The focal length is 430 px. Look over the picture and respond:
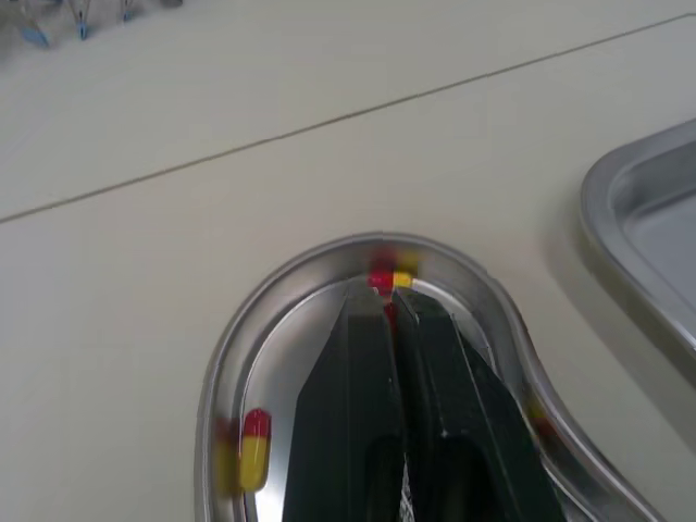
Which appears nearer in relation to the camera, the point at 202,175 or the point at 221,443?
the point at 221,443

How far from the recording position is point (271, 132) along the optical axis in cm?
25.3

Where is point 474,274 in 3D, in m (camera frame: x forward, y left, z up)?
(0.156, -0.045, -0.005)

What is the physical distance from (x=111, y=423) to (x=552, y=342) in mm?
168

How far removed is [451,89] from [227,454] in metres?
0.231

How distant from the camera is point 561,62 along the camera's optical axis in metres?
0.269

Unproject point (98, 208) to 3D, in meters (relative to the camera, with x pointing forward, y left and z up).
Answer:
(0.230, 0.137, 0.029)

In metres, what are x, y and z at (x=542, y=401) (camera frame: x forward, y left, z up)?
(0.130, -0.058, -0.043)

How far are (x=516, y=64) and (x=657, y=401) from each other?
215 mm

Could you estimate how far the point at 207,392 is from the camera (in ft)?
0.470

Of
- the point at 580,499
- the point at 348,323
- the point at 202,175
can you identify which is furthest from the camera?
the point at 202,175

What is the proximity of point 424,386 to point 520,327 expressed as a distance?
0.297 feet

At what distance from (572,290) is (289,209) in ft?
0.437

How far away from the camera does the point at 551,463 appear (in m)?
0.129

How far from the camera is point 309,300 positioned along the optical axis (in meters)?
0.176

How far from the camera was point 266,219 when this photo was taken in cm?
21.3

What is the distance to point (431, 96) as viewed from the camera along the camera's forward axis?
25.9cm

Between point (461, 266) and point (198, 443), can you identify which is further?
point (461, 266)

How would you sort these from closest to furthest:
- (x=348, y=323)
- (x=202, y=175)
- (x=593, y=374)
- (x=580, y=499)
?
(x=348, y=323)
(x=580, y=499)
(x=593, y=374)
(x=202, y=175)

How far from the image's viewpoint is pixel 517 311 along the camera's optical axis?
14.6cm

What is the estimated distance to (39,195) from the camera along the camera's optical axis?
0.240 m

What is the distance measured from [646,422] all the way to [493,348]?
0.178 feet
